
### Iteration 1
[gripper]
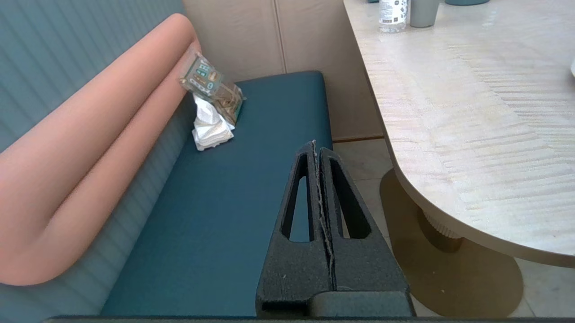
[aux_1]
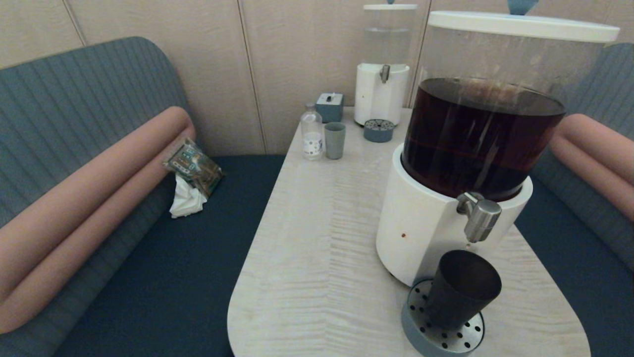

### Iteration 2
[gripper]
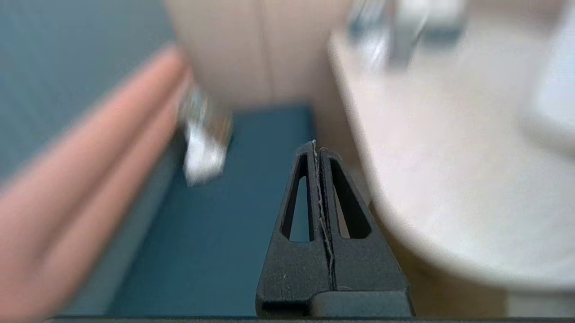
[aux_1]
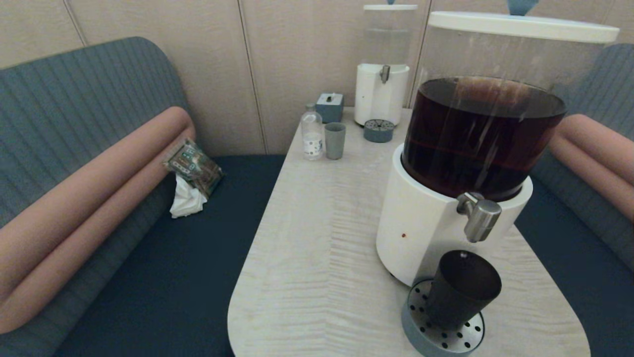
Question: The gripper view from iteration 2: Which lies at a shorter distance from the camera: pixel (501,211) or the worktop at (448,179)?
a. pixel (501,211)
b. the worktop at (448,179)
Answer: a.

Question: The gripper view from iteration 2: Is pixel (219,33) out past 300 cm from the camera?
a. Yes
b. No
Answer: b.

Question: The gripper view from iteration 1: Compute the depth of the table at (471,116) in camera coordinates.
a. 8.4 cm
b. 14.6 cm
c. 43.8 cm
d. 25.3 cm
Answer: c.

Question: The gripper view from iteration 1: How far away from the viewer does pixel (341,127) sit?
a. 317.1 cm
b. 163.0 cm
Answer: b.

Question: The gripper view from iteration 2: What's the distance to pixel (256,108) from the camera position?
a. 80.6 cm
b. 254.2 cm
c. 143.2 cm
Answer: c.

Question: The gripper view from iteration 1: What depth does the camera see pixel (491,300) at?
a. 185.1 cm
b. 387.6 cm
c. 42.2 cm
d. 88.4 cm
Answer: d.

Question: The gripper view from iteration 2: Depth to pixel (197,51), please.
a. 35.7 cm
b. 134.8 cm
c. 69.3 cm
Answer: b.

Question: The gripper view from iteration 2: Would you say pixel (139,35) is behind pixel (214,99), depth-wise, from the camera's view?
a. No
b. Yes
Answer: a.

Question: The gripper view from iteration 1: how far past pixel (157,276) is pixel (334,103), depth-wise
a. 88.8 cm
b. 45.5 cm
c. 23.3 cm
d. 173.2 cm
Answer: a.

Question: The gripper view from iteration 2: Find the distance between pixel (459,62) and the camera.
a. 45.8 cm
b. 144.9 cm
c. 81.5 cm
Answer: c.

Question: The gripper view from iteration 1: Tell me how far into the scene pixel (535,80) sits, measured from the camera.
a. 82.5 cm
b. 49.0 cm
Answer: b.

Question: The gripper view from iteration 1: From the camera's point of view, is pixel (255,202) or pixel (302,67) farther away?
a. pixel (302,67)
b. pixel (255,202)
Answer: a.

